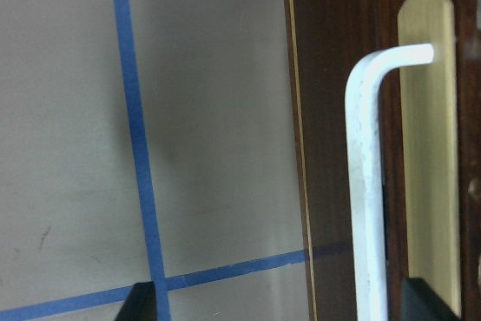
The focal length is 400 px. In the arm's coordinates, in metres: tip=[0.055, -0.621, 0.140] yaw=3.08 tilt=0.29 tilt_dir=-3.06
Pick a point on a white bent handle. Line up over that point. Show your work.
White bent handle: pixel (370, 70)
Going straight down, the gripper lands at: (207, 208)
Gap right in the picture ≈ 0.034 m
Gap up in the picture ≈ 0.084 m
Picture right, in the arm's axes = (cos(yaw), sin(yaw)) = (cos(3.08), sin(3.08)) = (-0.998, 0.062)
Picture up, in the arm's axes = (-sin(yaw), cos(yaw)) = (-0.062, -0.998)
Move = gap right · picture right + gap up · picture up = 0.034 · (-0.998, 0.062) + 0.084 · (-0.062, -0.998) = (-0.039, -0.082) m
New position = tip + move = (0.055, -0.621) + (-0.039, -0.082) = (0.016, -0.703) m
Distance to move = √((-0.039)² + (-0.082)²) = 0.091 m
Lined up before the move (within 0.02 m)? 0.091 ≥ 0.02, so no
